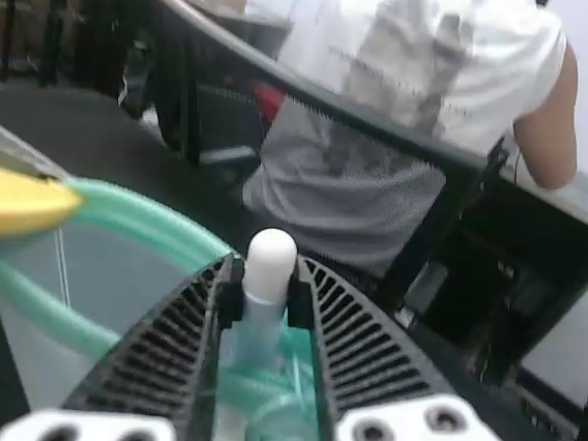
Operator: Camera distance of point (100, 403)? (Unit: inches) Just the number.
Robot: 3.3
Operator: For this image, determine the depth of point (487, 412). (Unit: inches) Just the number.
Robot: 17.3
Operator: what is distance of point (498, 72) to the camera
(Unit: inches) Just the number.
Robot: 22.4
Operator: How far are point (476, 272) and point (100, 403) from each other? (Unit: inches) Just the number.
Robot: 50.7
